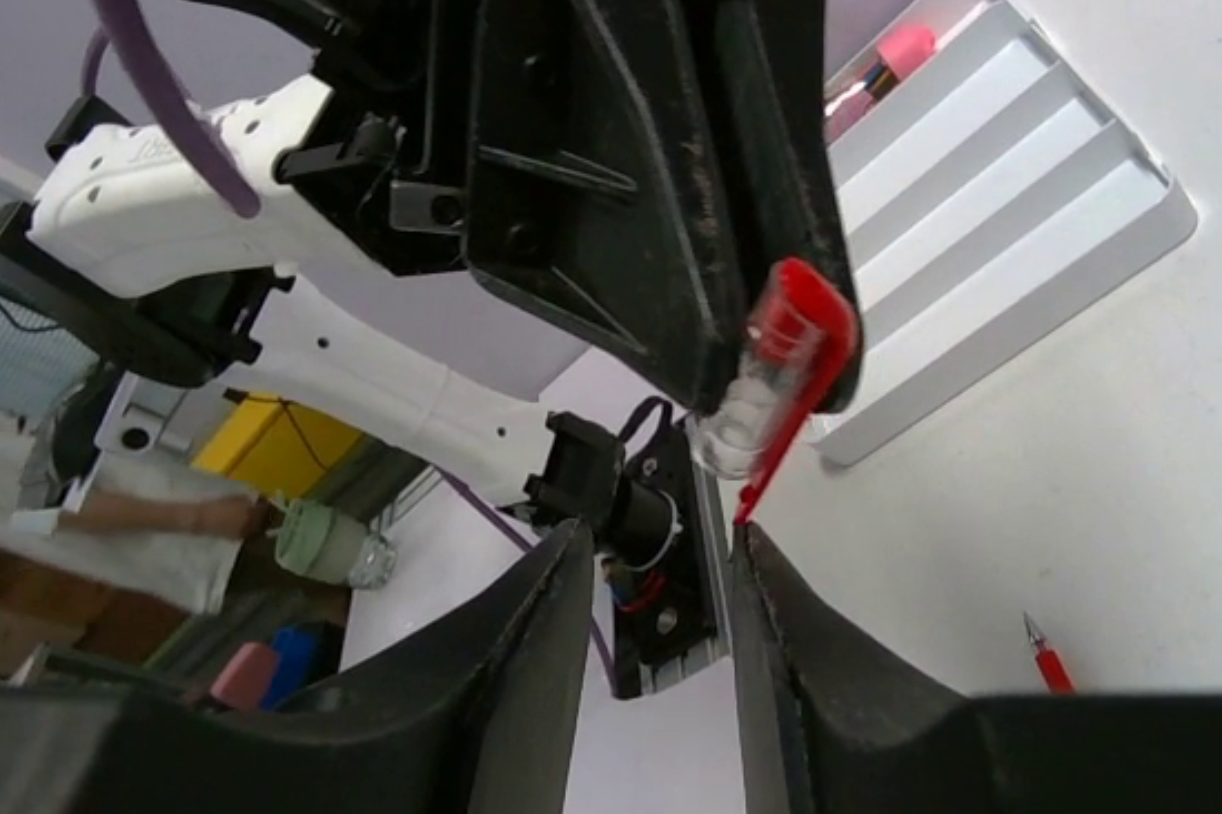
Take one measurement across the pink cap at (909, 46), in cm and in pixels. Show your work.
Real size ~ 4.6 cm
Endpoints: (886, 64), (932, 29)
Size in the image = sqrt((932 - 886)**2 + (64 - 29)**2) = 58 px
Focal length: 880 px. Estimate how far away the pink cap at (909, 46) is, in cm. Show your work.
Depth = focal length * real size / size in the image = 880 * 4.6 / 58 = 69.8 cm
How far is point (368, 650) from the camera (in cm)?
101.2
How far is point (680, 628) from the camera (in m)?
0.625
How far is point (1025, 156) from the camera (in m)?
0.593
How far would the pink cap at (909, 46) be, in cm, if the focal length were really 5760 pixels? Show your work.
Depth = focal length * real size / size in the image = 5760 * 4.6 / 58 = 456.8 cm
